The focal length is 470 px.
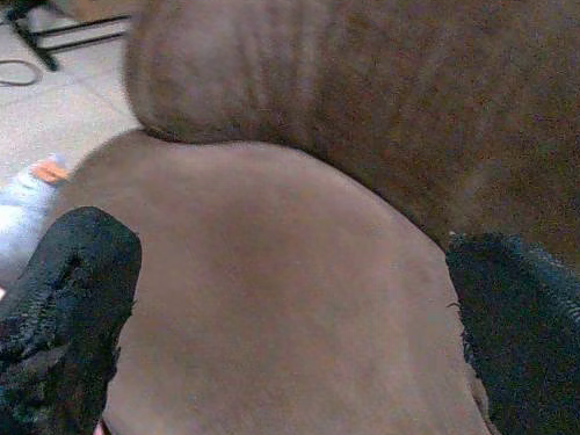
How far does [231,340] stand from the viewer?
52.6cm

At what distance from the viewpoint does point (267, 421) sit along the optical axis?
0.479 metres

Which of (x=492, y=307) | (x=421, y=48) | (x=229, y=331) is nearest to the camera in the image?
(x=492, y=307)

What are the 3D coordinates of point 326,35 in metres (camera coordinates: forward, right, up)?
(0.720, 0.056, 0.281)

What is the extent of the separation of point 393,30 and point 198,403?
0.555 meters

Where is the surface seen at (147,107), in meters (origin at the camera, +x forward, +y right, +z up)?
(0.750, -0.232, 0.180)

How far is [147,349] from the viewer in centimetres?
51.3

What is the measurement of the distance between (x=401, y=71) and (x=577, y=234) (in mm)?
322

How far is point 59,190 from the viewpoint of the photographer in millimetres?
704

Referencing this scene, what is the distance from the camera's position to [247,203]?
2.229 feet

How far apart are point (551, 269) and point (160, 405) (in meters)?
0.476

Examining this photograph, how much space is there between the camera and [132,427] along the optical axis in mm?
475

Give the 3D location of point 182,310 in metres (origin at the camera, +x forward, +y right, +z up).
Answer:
(0.541, -0.124, -0.107)

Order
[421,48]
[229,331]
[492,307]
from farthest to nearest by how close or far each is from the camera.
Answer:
[421,48] → [229,331] → [492,307]

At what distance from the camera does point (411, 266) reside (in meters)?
0.664

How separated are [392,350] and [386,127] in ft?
1.081

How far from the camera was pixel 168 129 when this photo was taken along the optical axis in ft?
2.547

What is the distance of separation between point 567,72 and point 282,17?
1.296 ft

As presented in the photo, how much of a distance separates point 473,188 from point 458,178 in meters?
0.027

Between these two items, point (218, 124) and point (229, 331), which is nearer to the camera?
point (229, 331)

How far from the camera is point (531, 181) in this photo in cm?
56.6

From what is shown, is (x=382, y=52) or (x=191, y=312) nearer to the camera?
(x=191, y=312)
